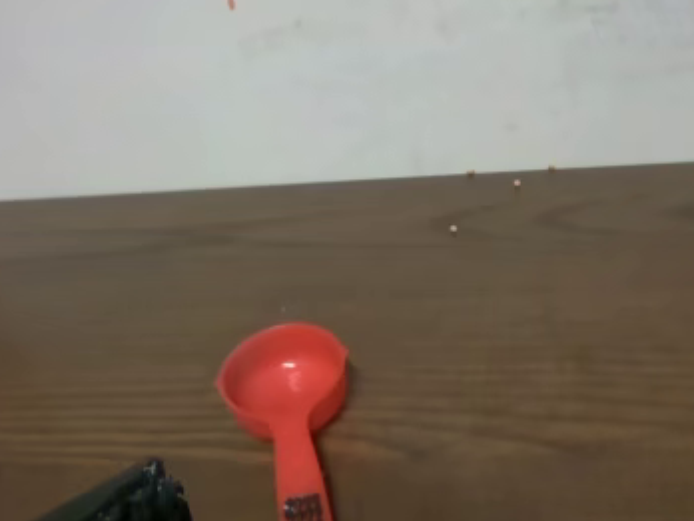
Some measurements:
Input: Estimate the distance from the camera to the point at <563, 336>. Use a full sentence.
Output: From the lens, the point at <563, 336> is about 14.7 inches away.
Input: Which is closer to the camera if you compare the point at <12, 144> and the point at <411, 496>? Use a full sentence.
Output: Comparing the point at <12, 144> and the point at <411, 496>, the smaller distance from the camera belongs to the point at <411, 496>.
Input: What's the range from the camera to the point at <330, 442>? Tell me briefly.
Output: The depth at the point at <330, 442> is 13.1 inches.
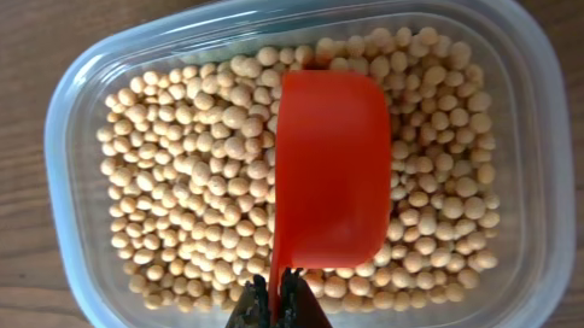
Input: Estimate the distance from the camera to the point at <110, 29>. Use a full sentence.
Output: From the lens, the point at <110, 29> is about 7.8 inches away.
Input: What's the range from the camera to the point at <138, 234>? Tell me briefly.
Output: The depth at the point at <138, 234> is 5.7 inches.
